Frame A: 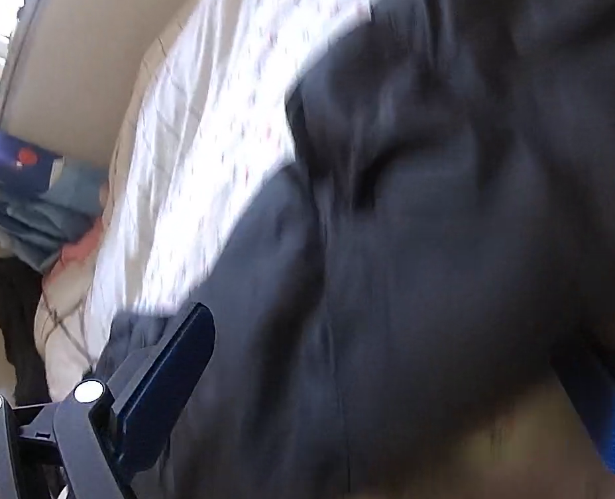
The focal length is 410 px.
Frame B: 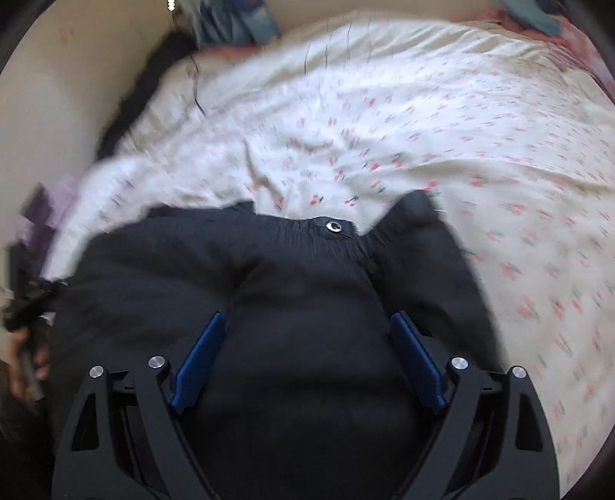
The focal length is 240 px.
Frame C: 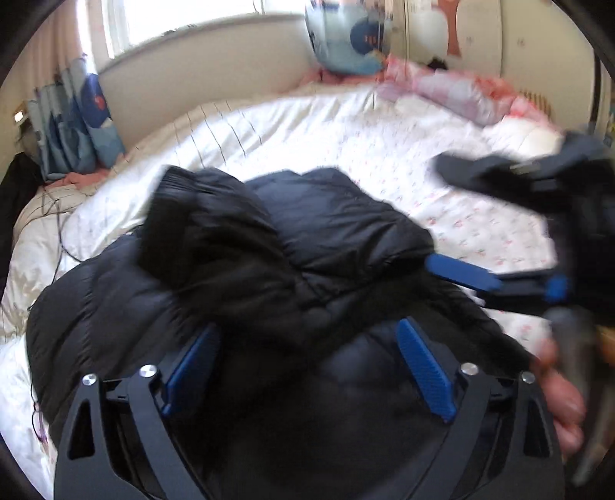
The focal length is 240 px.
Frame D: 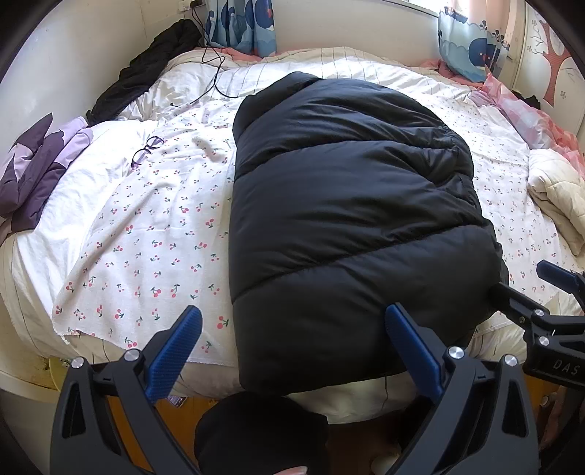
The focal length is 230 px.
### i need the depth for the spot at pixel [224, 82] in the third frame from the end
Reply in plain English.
59.4 cm.

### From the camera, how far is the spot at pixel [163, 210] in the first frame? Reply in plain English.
58.3 cm.

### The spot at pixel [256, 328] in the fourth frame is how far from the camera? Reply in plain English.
12.8 cm.

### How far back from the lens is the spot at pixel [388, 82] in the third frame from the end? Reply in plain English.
Roughly 35.0 cm.

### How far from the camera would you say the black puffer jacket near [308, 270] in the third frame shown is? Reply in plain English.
Close to 18.9 cm.

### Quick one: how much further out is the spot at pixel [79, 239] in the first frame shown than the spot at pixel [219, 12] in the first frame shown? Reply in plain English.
Estimated 48.4 cm.

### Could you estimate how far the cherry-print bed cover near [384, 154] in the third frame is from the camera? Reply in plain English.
It's 47.7 cm away.

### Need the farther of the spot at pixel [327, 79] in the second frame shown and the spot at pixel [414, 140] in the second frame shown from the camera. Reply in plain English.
The spot at pixel [327, 79] in the second frame shown is further away.

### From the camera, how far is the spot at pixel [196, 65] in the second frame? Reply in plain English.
About 61.0 cm.

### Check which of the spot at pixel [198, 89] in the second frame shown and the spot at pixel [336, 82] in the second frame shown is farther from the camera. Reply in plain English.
It would be the spot at pixel [198, 89] in the second frame shown.

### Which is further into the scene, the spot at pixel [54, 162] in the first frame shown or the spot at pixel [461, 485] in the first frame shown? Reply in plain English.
The spot at pixel [54, 162] in the first frame shown is the farther one.

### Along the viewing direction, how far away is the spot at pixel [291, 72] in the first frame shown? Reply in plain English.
Its depth is about 29.6 cm.

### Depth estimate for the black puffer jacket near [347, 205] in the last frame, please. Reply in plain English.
I'd estimate 13.5 cm.

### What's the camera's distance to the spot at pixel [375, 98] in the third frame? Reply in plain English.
It's roughly 65.5 cm from the lens.

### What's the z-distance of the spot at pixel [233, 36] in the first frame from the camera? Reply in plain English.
The depth is 47.6 cm.

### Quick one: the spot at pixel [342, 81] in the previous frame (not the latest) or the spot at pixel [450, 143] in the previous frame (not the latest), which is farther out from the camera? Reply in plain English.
The spot at pixel [342, 81] in the previous frame (not the latest), I'd say.

